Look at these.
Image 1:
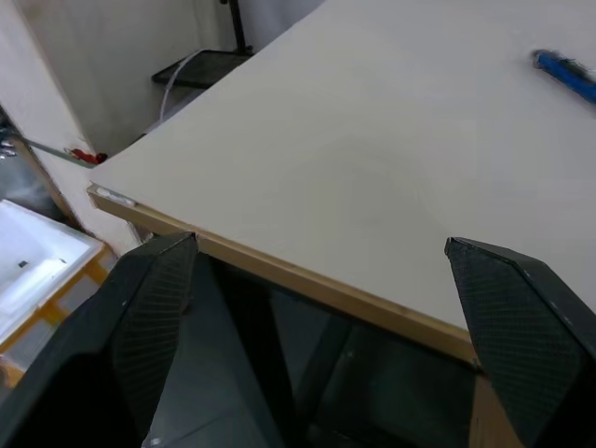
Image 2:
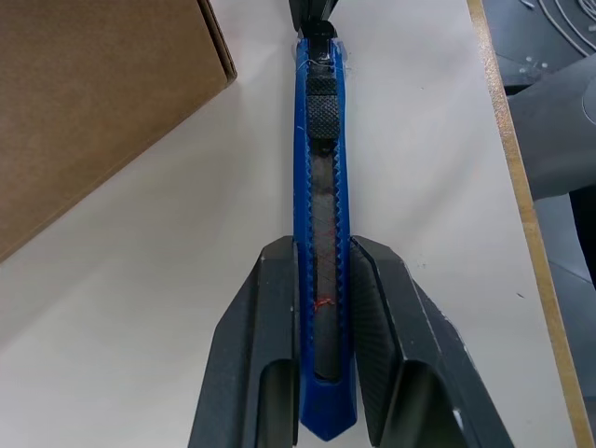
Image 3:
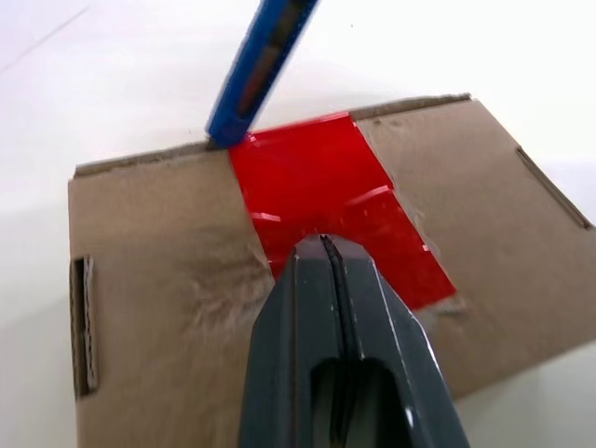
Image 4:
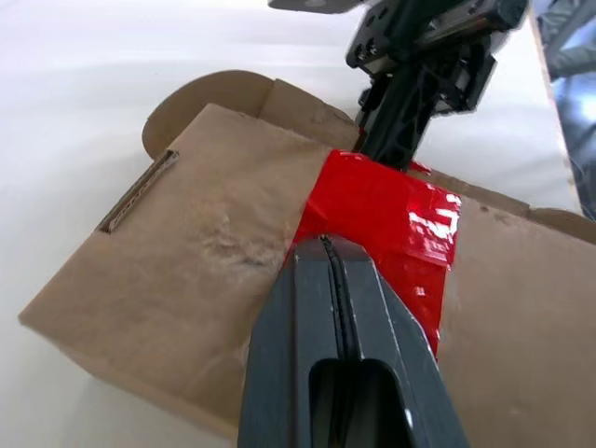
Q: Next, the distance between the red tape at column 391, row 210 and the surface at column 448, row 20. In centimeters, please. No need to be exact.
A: 8 centimetres
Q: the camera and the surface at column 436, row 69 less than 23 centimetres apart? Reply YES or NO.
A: YES
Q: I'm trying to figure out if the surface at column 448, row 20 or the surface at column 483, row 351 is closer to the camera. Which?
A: The surface at column 483, row 351
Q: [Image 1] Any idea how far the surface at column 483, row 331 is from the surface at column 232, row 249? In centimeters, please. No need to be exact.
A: 18 centimetres
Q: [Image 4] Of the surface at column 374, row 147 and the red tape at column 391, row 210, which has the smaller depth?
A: The red tape at column 391, row 210
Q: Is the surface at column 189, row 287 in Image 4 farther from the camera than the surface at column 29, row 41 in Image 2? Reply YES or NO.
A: YES
